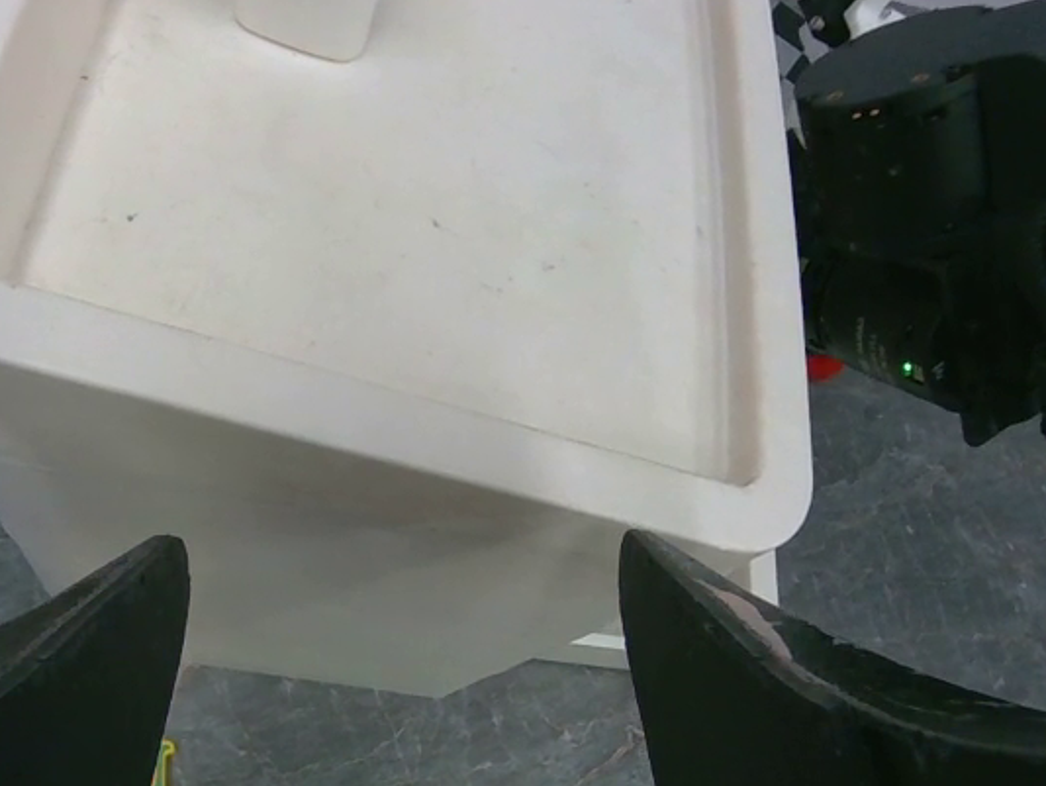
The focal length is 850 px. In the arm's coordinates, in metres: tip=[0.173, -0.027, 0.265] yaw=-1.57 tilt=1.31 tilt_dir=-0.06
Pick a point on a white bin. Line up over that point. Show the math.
White bin: at (347, 318)
Spot straight below the gripper: (276, 721)
Error right in the image ≈ -0.007 m (measured in the arm's xy plane; from this camera angle, the point appears right of the landing spot)
Error up in the image ≈ 0.059 m
Image right, in the arm's axes = (cos(yaw), sin(yaw)) = (cos(-1.57), sin(-1.57)) = (0.001, -1.000)
Image up, in the arm's axes = (-sin(yaw), cos(yaw)) = (1.000, 0.001)
Move = error right × image right + error up × image up = -0.007 × (0.001, -1.000) + 0.059 × (1.000, 0.001) = (0.059, 0.007) m
Goal = tip + move = (0.173, -0.027) + (0.059, 0.007) = (0.232, -0.020) m
Distance to move = √(0.059² + 0.007²) = 0.059 m
Lined up already (within 0.02 m)? 0.059 ≥ 0.02, so no
